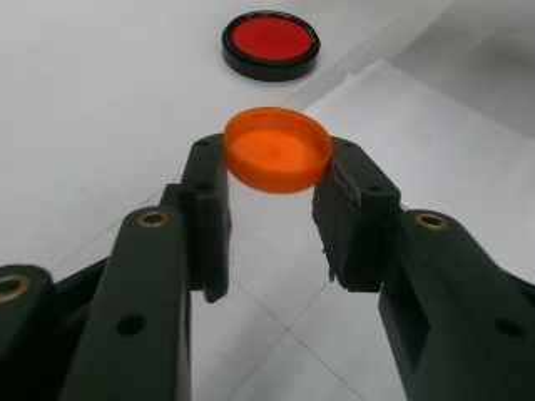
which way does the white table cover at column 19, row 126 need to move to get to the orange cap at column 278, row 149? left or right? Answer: right
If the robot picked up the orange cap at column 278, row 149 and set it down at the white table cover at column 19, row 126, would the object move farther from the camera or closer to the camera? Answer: farther
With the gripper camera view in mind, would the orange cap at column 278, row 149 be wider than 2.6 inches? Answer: nope
